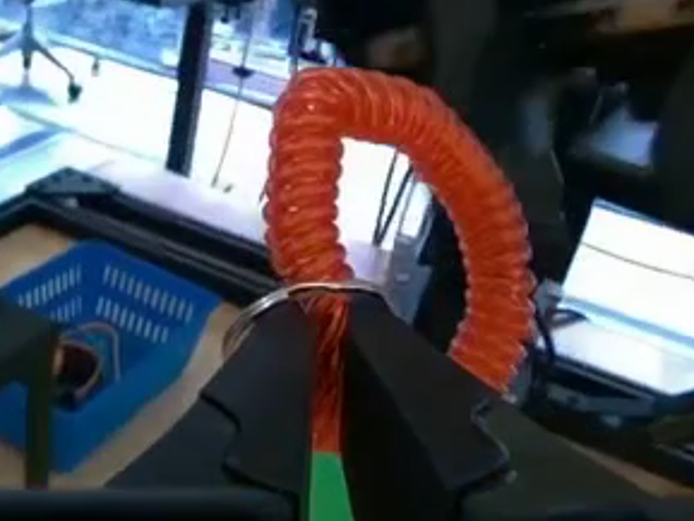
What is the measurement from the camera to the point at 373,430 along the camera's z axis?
0.084 m

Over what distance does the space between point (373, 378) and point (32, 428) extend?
269mm

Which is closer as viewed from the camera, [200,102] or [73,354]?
[73,354]

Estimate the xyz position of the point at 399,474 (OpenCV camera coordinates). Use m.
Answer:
(0.005, 0.020, 0.076)

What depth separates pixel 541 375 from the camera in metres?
0.578

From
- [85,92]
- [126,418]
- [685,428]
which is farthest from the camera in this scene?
[85,92]

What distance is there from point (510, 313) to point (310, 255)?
1.31 inches

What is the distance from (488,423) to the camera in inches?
2.86

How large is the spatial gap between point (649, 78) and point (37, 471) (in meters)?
0.277

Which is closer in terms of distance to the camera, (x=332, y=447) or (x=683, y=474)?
(x=332, y=447)

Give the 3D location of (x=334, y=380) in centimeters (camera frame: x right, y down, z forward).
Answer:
(-0.2, 1.5, 9.8)

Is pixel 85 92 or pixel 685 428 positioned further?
pixel 85 92

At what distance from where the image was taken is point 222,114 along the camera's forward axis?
2721 millimetres

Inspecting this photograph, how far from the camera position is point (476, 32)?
0.198 meters

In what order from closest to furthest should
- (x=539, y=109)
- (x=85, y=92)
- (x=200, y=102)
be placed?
(x=539, y=109), (x=200, y=102), (x=85, y=92)

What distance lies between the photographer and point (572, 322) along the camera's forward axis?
700 mm

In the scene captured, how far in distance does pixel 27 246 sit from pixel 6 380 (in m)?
0.369

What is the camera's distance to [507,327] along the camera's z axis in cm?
11.8

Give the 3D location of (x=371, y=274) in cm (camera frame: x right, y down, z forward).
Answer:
(1.8, 1.1, 67.8)

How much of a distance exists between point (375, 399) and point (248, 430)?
18 mm

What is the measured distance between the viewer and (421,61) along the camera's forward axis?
218 millimetres

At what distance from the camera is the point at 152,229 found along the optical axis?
67.1 cm

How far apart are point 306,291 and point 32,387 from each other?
236 millimetres
